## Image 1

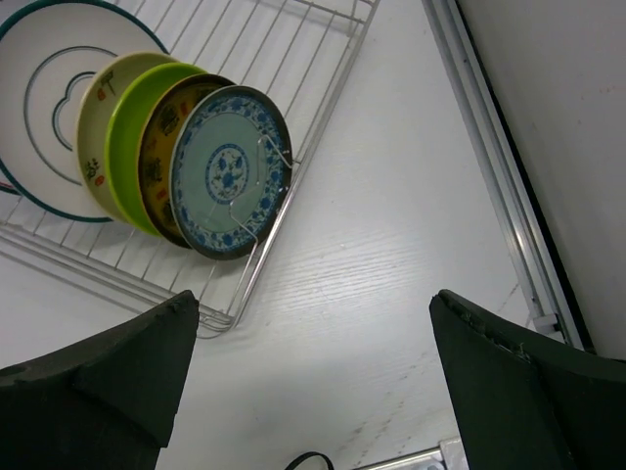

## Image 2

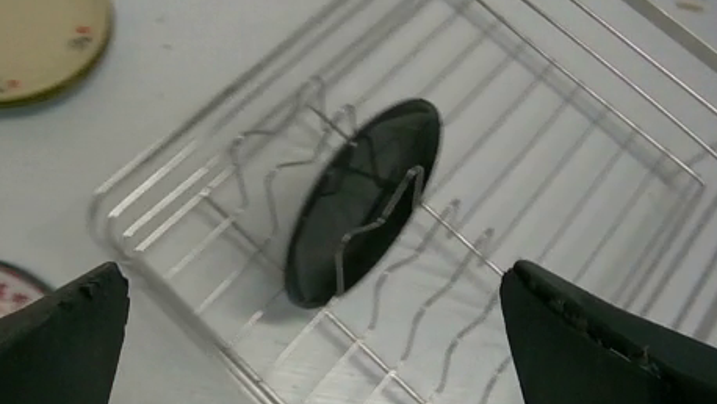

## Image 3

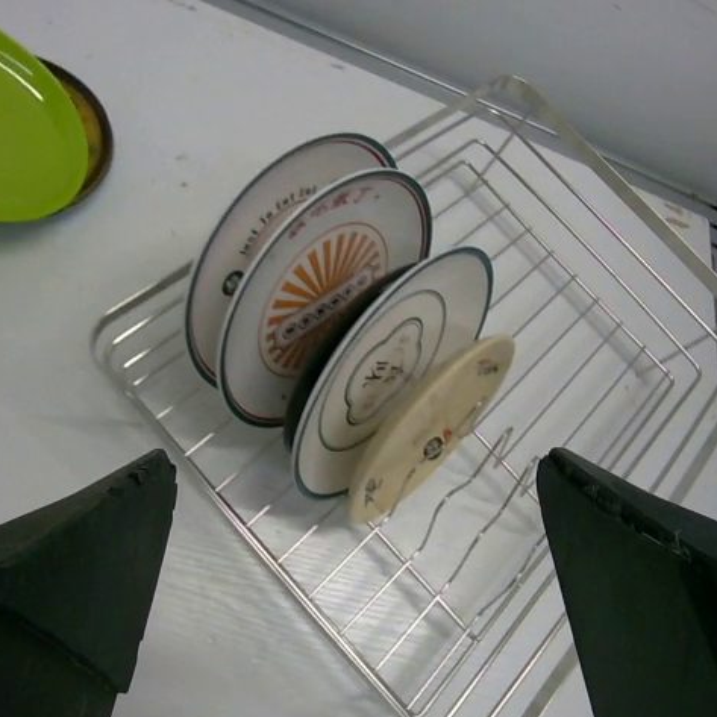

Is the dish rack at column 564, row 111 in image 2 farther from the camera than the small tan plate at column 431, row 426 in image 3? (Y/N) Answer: Y
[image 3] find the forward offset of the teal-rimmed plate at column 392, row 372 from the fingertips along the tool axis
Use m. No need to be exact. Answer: 0.16 m
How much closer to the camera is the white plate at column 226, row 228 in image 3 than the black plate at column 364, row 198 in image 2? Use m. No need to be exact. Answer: 0.06 m
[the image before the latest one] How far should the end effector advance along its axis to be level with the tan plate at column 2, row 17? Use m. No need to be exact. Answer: 0.31 m
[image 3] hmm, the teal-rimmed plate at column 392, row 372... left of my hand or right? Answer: Right
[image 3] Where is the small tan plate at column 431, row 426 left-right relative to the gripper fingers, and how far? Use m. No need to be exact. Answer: 0.05 m right
